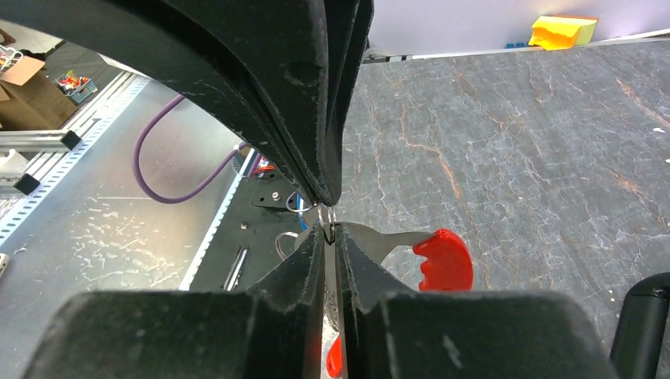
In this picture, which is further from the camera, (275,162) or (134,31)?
(275,162)

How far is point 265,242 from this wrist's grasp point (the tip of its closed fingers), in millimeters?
267

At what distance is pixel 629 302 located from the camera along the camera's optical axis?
0.274 meters

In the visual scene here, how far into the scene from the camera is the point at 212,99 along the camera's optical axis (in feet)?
0.274

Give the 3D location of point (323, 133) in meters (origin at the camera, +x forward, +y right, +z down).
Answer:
(0.098, -0.003, -0.016)

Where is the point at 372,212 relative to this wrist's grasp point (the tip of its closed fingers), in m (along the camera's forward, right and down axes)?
(0.251, 0.047, 0.008)

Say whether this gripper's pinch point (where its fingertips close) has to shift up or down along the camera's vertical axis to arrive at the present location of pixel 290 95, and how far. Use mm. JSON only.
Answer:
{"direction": "up", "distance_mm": 39}

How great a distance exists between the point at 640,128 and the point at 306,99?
481mm

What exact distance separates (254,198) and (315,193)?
0.329 meters

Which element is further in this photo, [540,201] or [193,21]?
[540,201]

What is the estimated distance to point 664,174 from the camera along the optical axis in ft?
1.148

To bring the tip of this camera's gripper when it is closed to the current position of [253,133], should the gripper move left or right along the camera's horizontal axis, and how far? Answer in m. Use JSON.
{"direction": "left", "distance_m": 0.021}

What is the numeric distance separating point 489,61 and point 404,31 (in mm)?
178

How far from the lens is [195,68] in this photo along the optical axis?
0.227ft

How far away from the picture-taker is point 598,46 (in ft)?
1.631

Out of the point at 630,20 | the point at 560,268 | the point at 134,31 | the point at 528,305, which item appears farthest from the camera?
the point at 630,20

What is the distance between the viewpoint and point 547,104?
1.467 ft

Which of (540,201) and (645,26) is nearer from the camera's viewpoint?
(540,201)

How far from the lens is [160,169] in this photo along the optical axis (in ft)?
1.760

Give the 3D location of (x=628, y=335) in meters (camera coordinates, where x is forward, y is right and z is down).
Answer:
(0.256, 0.223, 0.109)

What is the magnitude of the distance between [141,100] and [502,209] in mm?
691

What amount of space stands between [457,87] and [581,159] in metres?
0.199

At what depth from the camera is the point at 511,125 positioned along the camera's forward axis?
0.437 meters

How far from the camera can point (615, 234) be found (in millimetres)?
322

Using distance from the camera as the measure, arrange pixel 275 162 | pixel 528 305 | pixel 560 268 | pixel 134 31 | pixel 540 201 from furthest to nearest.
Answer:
pixel 540 201 → pixel 560 268 → pixel 275 162 → pixel 134 31 → pixel 528 305

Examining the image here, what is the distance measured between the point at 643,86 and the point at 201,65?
56.6 centimetres

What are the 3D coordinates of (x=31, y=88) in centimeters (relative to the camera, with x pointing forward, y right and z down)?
(221.5, -197.1, -67.2)
